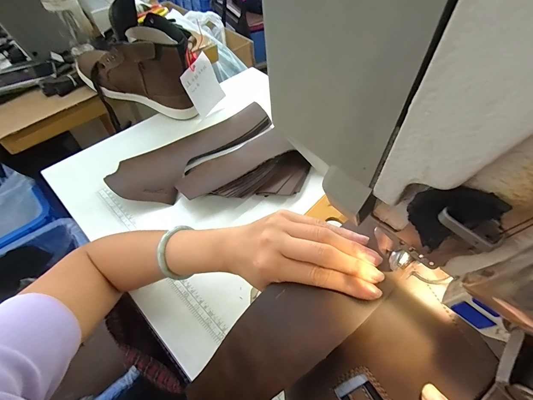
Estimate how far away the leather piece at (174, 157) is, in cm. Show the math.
Edges: (112, 191), (270, 120)
Real size ≈ 33.2 cm
Size in pixels = √((270 - 112)² + (191 - 120)²) = 173 px
Focal length ≈ 280 px
Distance from the camera = focal length × real size / size in pixels = 280 × 33.2 / 173 = 53.7 cm
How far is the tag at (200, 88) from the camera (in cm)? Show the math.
Edges: (202, 51), (203, 118)
Real size ≈ 13.6 cm
Size in pixels = √((203 - 202)² + (118 - 51)²) = 67 px
Distance from the camera = focal length × real size / size in pixels = 280 × 13.6 / 67 = 56.8 cm
